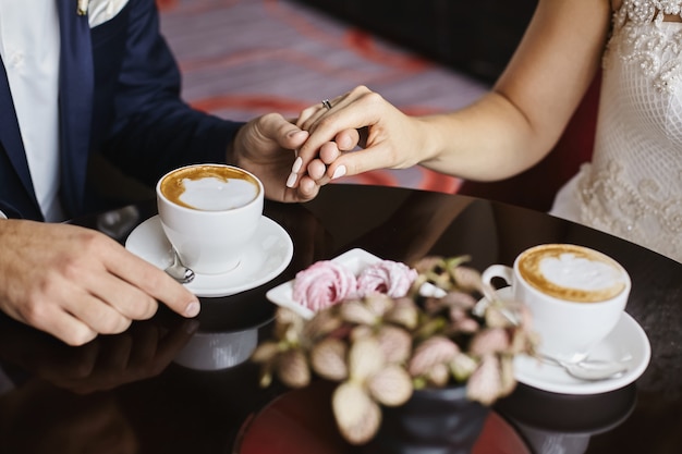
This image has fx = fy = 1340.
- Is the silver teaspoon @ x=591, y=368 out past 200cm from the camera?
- no
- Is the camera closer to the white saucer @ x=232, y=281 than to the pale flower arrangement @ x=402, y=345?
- no
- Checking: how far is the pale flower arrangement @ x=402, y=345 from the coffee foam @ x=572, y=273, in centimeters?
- 20.4cm
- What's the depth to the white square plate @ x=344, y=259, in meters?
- 1.186m
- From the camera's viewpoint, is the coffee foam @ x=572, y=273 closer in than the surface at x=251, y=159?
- yes
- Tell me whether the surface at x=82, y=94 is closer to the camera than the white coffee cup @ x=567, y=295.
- no
